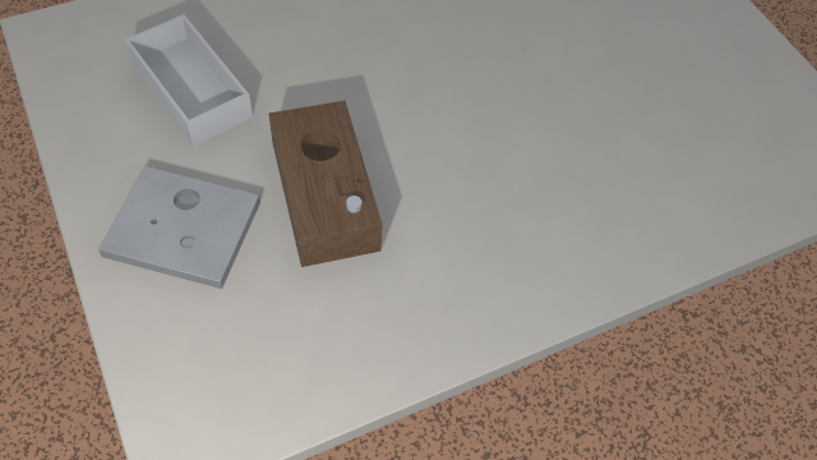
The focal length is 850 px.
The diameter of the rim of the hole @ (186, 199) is 2.9cm.
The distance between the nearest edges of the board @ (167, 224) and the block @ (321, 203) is 2.9cm.
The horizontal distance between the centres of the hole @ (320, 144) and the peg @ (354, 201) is 9.2cm.
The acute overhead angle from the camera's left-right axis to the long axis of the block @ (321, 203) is 75 deg.
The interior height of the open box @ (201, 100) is 3.7cm.
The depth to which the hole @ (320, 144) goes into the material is 3.4cm.
